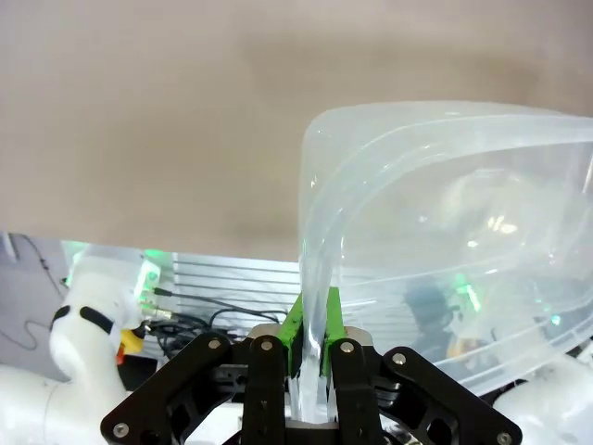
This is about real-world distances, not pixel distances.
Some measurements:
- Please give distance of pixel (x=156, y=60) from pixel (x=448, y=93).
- 31.6 cm
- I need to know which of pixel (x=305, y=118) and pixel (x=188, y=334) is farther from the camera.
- pixel (x=188, y=334)
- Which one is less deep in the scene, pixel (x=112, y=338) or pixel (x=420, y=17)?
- pixel (x=420, y=17)
